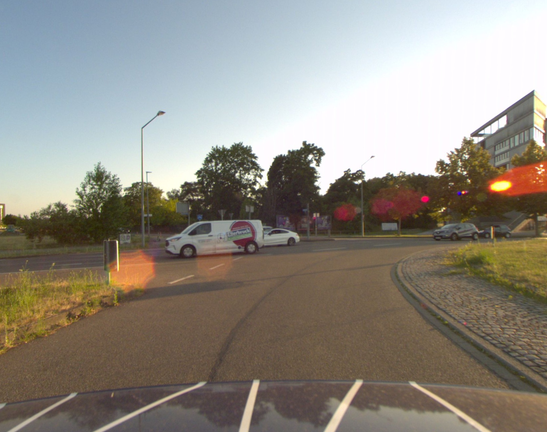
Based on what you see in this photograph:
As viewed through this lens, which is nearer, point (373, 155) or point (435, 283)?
point (435, 283)

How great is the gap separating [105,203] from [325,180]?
1505 inches

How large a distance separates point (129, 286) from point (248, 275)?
3797 mm

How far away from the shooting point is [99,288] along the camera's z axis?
7.22 m

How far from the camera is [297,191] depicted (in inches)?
2240

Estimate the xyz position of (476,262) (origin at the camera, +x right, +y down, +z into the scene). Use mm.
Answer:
(6153, 1423, 9603)

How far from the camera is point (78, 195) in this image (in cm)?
2810

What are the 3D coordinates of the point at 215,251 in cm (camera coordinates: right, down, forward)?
(-315, 190, 1584)

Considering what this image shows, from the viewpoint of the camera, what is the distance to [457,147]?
45368mm

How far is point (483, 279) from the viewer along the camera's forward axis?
7.89 meters

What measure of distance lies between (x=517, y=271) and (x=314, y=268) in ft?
18.9

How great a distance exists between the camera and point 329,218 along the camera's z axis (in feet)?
190

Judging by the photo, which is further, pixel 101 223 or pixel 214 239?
pixel 101 223

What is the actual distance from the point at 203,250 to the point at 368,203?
5834cm

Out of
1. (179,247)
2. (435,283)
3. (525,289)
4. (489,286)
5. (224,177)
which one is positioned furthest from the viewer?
(224,177)

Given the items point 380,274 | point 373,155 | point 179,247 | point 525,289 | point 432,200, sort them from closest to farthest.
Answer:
point 525,289
point 380,274
point 179,247
point 373,155
point 432,200

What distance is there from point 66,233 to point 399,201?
39.2m

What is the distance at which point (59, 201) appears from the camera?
1033 inches

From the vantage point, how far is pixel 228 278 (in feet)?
32.0

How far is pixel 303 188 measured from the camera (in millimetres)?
52216

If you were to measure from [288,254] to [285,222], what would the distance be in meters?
34.8

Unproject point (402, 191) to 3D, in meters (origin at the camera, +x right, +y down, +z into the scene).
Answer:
(16.80, -3.20, 41.52)

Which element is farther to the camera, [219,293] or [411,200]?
[411,200]
